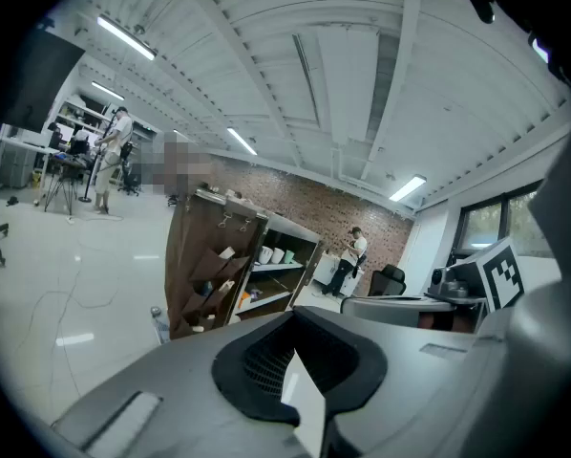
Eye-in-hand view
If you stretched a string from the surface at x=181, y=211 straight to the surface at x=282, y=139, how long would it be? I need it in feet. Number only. 10
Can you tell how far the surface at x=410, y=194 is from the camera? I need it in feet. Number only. 9
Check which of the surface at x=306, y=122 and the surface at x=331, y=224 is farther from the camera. surface at x=331, y=224
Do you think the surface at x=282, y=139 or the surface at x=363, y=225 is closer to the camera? surface at x=282, y=139
